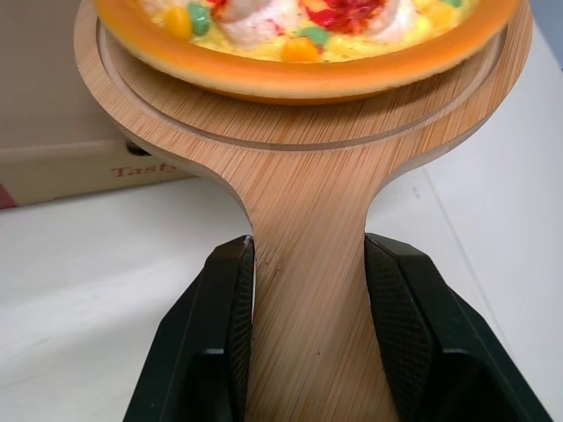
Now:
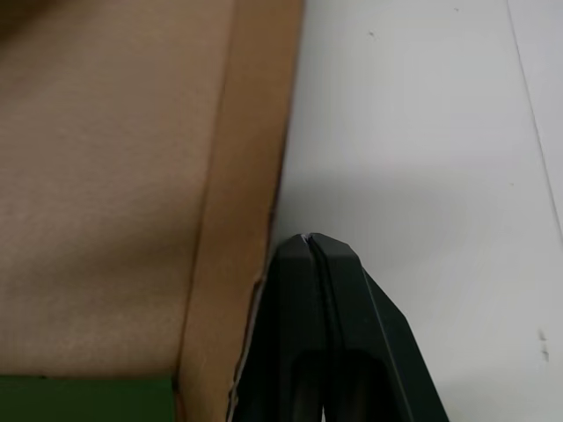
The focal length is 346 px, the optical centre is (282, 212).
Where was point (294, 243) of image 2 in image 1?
on the gripper
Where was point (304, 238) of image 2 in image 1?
on the gripper
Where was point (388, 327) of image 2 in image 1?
on the gripper
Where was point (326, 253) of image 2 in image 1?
on the gripper
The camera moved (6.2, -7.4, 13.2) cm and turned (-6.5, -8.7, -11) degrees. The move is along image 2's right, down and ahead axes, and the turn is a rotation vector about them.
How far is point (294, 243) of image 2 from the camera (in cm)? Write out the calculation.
Match in image 1: it moves with the camera, so can't triangulate
Estimated depth ≈ 8.0 cm
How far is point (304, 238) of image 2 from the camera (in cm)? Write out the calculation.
Match in image 1: it moves with the camera, so can't triangulate
Estimated depth ≈ 8.2 cm
